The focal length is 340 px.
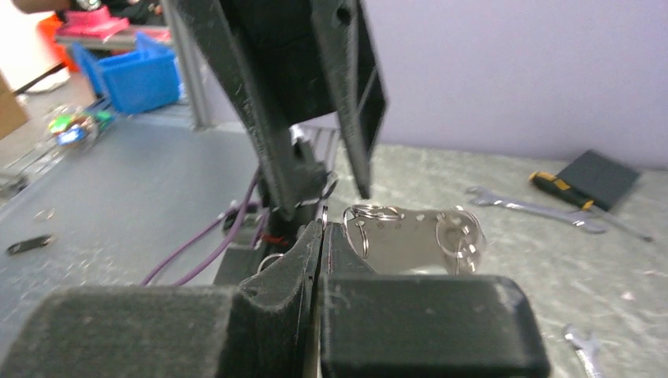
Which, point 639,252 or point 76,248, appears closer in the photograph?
point 76,248

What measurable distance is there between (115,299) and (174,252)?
1.636 feet

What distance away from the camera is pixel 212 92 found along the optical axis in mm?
706

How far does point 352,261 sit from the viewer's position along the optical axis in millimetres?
97

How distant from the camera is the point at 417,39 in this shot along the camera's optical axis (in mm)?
605

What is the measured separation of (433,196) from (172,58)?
63.6 cm

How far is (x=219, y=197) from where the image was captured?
0.569 metres

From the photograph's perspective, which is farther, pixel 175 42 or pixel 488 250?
pixel 175 42

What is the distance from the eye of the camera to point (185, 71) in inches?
25.92

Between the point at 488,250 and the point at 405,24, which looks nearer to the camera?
the point at 488,250

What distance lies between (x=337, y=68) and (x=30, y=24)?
3376 mm

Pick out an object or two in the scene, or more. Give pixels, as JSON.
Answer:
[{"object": "keyring", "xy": [380, 212]}]

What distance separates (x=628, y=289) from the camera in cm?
47.2

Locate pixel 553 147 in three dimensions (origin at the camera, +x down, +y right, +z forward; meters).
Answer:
(-0.084, 0.452, 0.719)

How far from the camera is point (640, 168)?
71.3 cm

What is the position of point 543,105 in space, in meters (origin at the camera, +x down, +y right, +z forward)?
(-0.160, 0.397, 0.661)

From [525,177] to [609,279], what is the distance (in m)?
0.234

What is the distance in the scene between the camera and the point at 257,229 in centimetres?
50.9
